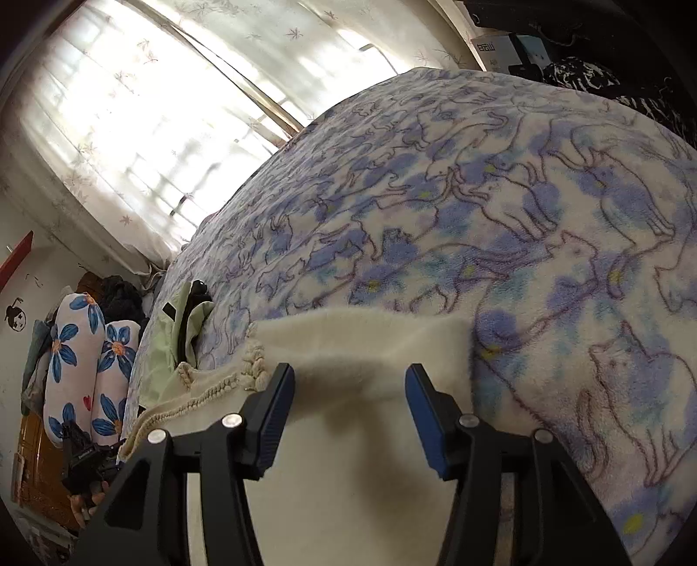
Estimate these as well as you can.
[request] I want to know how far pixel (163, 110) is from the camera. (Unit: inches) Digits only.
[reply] 28.6
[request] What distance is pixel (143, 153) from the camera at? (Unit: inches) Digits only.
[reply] 33.4
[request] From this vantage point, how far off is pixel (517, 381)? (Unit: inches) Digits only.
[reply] 5.3
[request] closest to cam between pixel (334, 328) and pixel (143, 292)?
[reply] pixel (334, 328)
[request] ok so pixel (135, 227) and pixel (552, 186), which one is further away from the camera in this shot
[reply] pixel (135, 227)
